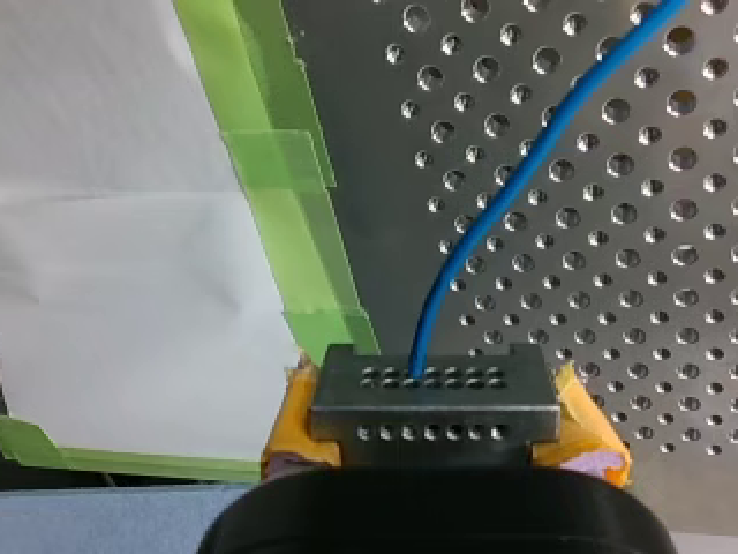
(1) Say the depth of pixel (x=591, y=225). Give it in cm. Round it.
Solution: Pixel (x=591, y=225) lies at roughly 26 cm from the camera.
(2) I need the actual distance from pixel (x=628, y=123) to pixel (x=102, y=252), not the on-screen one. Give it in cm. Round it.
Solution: The vector from pixel (x=628, y=123) to pixel (x=102, y=252) has a length of 27 cm.
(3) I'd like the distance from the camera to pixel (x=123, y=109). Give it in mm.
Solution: The z-distance from the camera to pixel (x=123, y=109) is 304 mm.
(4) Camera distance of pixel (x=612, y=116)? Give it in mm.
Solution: The estimated depth of pixel (x=612, y=116) from the camera is 238 mm.
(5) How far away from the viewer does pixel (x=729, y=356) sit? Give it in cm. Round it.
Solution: The camera sees pixel (x=729, y=356) at a depth of 28 cm.
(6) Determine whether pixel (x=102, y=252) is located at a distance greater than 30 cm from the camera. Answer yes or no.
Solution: Yes
